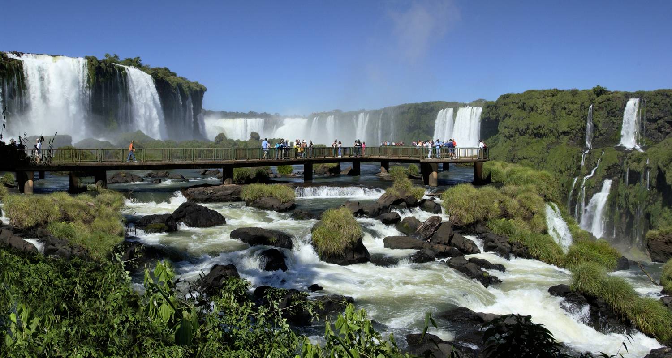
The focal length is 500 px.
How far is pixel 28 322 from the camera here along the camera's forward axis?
469cm

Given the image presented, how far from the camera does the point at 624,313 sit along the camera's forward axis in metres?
13.2

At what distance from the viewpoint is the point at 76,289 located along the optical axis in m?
5.71

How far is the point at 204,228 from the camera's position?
785 inches

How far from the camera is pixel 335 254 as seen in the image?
17.2 meters

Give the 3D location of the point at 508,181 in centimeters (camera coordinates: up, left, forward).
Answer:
(-15, -1085, 3117)

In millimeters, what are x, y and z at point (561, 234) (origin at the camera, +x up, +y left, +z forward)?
(-2633, -10649, 23422)

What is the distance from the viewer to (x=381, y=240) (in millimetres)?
19812

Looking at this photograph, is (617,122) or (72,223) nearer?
(72,223)

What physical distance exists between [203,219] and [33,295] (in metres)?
14.9

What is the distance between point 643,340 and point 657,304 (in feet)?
4.93

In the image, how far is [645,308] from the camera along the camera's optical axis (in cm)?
1302

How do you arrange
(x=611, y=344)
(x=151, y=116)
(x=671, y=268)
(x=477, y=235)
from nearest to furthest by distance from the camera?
(x=611, y=344) → (x=671, y=268) → (x=477, y=235) → (x=151, y=116)

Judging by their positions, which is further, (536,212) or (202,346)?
(536,212)

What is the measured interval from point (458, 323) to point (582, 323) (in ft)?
11.6

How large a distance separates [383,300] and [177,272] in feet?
20.0

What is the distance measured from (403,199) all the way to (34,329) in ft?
69.5

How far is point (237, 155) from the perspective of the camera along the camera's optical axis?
3012 cm

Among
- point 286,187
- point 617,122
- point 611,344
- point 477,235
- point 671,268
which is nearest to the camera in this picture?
point 611,344

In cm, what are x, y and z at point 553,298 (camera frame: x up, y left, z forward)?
(-346, -630, 1434)

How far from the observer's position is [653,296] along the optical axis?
15.4m

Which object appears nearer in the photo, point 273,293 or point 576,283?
point 273,293

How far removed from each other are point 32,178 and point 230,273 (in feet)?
54.0
